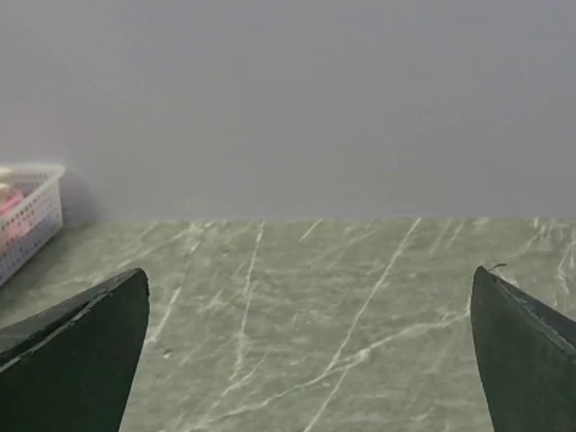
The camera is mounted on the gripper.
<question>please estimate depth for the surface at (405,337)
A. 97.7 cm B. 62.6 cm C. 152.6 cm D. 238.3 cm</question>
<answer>B</answer>
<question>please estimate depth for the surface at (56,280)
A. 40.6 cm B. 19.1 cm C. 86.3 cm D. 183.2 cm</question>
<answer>C</answer>
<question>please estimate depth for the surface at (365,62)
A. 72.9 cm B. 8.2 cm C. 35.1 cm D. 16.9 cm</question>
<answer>A</answer>
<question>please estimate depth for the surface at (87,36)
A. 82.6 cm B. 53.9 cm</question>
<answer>A</answer>
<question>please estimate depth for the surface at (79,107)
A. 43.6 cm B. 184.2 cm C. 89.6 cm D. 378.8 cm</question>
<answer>C</answer>
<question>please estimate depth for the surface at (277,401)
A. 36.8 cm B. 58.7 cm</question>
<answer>B</answer>
